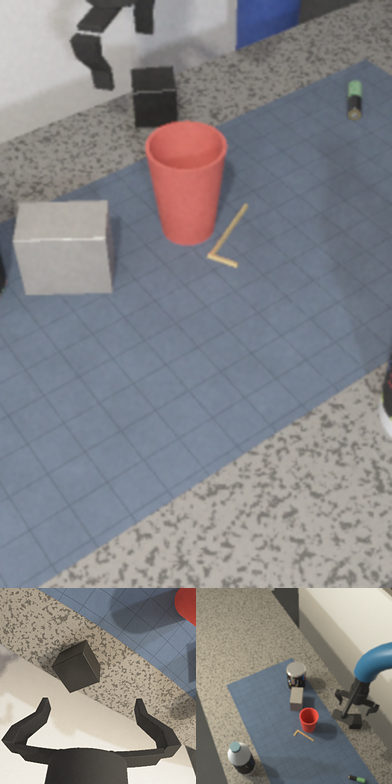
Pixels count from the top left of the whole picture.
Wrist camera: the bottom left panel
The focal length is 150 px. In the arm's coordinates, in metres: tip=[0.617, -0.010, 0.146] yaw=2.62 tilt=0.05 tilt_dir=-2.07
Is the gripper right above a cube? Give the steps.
Cube: at (77, 667)
Where the gripper would land: (94, 669)
Gap right in the picture ≈ -0.016 m
Gap up in the picture ≈ 0.029 m
Picture right, in the arm's axes = (cos(yaw), sin(yaw)) = (cos(2.62), sin(2.62)) = (-0.867, 0.498)
Picture up, in the arm's axes = (-sin(yaw), cos(yaw)) = (-0.498, -0.867)
Move = gap right × picture right + gap up × picture up = -0.016 × (-0.867, 0.498) + 0.029 × (-0.498, -0.867) = (-0.001, -0.033) m
New position = tip + move = (0.617, -0.010) + (-0.001, -0.033) = (0.616, -0.043) m
Length of the move = √((-0.001)² + (-0.033)²) = 0.033 m
Lined up (within 0.02 m)? 0.033 ≥ 0.02, so no
